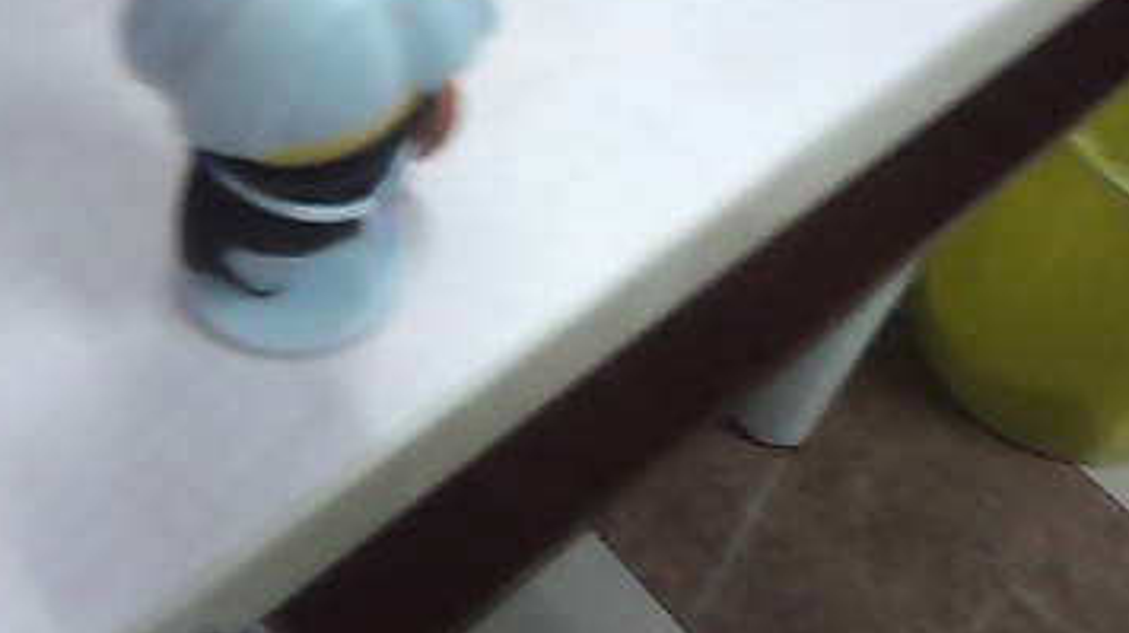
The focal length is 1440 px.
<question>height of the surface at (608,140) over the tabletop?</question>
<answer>Approximately 0.0cm</answer>
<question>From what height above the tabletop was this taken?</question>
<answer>Approximately 16.6cm</answer>
